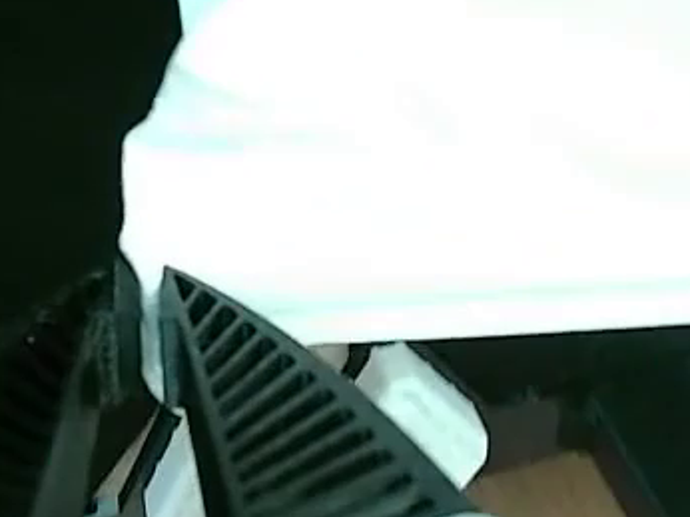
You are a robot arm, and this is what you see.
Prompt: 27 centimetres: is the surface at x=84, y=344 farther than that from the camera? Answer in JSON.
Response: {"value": false}

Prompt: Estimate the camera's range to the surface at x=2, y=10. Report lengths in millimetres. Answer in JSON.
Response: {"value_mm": 187}

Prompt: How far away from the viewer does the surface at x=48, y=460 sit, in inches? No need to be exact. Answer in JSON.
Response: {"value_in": 4}

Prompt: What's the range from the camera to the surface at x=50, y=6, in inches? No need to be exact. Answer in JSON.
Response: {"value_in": 7}

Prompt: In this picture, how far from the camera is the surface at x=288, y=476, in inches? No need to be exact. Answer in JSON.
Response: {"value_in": 4}

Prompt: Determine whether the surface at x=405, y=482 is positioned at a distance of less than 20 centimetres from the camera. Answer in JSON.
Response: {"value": true}

